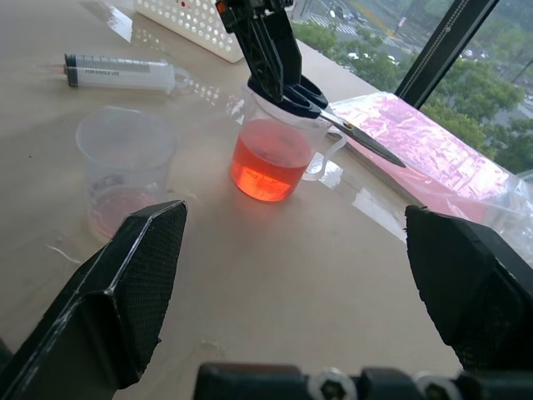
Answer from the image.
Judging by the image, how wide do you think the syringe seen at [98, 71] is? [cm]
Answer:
~3.2 cm
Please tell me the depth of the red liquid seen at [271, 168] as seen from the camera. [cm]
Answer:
~32.4 cm
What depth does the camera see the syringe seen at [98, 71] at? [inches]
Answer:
~14.5 in
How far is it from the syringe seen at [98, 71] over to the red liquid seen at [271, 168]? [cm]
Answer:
~23.0 cm
